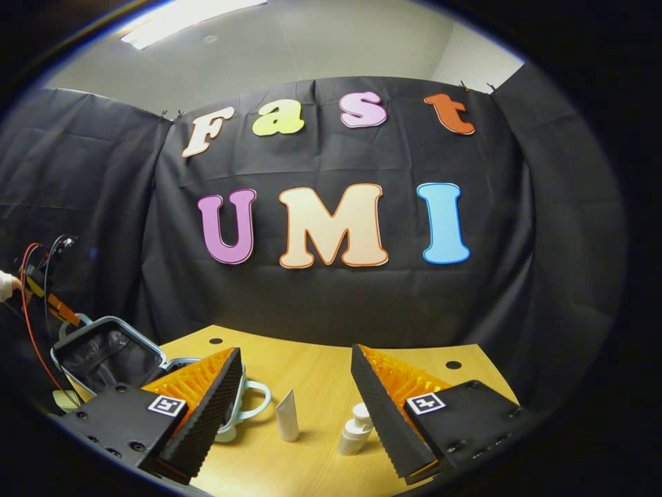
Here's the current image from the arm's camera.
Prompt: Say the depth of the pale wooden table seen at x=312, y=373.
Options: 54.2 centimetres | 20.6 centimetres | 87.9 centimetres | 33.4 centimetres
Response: 54.2 centimetres

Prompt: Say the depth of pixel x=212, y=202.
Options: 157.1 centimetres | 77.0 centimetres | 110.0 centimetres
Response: 77.0 centimetres

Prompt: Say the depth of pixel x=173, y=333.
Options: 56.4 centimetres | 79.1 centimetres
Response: 79.1 centimetres

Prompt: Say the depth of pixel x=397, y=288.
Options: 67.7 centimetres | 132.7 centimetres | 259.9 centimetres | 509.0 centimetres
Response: 67.7 centimetres

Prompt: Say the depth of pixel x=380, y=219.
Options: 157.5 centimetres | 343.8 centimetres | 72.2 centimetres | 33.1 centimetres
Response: 72.2 centimetres

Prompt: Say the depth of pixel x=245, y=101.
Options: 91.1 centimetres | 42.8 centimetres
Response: 91.1 centimetres

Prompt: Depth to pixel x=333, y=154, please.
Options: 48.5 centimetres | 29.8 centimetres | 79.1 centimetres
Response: 79.1 centimetres

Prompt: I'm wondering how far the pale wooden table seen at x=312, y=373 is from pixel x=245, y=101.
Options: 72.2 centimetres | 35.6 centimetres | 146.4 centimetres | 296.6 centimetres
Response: 146.4 centimetres

